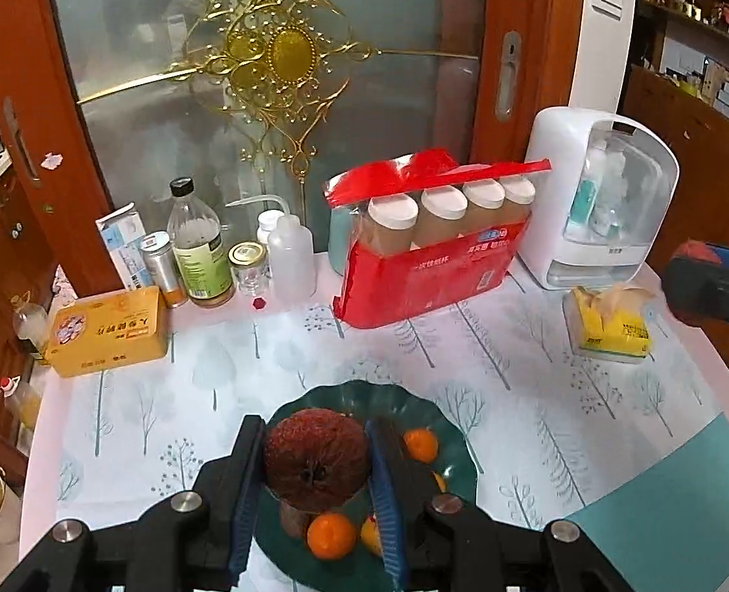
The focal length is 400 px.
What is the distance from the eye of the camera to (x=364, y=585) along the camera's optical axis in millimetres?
294

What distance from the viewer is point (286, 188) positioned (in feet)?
1.99

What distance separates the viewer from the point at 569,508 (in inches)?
14.44

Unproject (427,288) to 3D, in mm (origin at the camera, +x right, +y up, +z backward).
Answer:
(82, 10, -519)

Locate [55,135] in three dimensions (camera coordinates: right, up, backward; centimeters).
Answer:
(-40.5, 23.3, -38.8)

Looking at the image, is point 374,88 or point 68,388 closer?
point 68,388

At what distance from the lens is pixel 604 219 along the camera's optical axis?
0.55m

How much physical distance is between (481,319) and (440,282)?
10.0 centimetres

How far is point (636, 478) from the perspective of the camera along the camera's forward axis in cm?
38.7

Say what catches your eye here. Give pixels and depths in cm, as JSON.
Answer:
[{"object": "dark green plate", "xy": [432, 407], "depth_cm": 43.0}, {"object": "white dispenser", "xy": [604, 200], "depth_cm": 56.9}, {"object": "yellow box", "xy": [111, 330], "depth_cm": 45.7}, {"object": "yellow tissue pack", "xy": [613, 330], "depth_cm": 49.7}, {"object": "dark red-brown pomegranate", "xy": [317, 459], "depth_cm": 9.8}]

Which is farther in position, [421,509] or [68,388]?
[68,388]

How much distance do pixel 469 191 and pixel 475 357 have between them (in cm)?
21.5

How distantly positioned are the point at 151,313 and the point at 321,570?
0.39 meters

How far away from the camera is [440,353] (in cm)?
52.2

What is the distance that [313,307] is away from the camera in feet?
1.87

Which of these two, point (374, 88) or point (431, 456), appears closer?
point (431, 456)

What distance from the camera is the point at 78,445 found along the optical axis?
376 mm

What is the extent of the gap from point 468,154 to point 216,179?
425 millimetres
